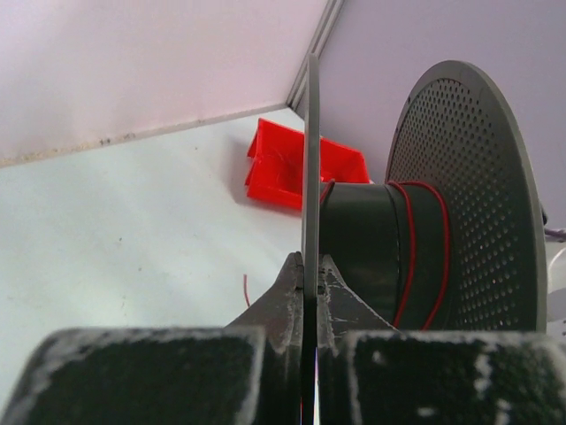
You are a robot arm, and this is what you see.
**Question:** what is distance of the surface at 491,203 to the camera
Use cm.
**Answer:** Roughly 12 cm from the viewpoint.

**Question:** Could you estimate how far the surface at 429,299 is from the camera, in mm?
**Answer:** The depth is 153 mm.

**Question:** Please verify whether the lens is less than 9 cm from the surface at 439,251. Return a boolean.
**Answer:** false

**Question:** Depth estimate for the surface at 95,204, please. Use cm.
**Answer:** Roughly 60 cm from the viewpoint.

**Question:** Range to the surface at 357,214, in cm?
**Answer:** The depth is 16 cm.

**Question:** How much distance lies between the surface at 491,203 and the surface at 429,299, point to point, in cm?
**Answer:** Estimated: 5 cm.

